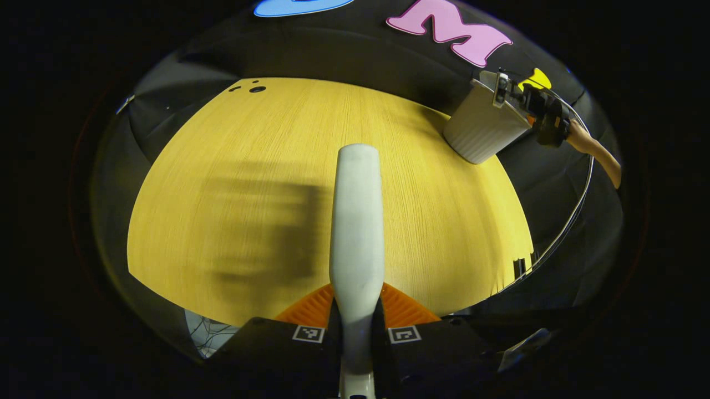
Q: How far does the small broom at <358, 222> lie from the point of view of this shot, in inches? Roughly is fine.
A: 4 inches
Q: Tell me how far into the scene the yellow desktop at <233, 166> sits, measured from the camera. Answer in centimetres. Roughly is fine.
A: 26 centimetres
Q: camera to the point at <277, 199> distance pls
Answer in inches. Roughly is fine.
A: 10 inches
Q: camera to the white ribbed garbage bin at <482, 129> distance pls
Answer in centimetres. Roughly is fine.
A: 33 centimetres
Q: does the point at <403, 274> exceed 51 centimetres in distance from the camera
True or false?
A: false
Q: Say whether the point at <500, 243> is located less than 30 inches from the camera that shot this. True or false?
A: true
